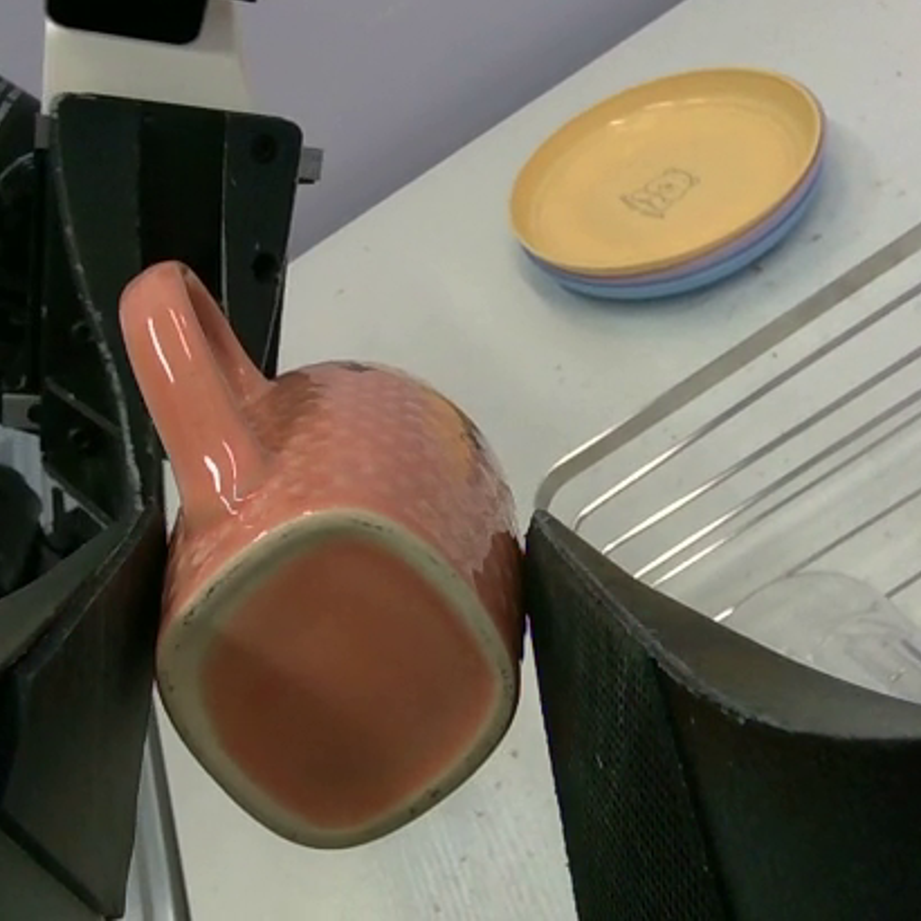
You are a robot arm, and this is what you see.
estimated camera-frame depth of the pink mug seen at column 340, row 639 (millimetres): 114
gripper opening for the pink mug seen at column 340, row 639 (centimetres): 5.4
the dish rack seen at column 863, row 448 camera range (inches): 17.2
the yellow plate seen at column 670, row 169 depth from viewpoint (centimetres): 59.4
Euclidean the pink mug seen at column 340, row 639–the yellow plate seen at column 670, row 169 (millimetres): 558
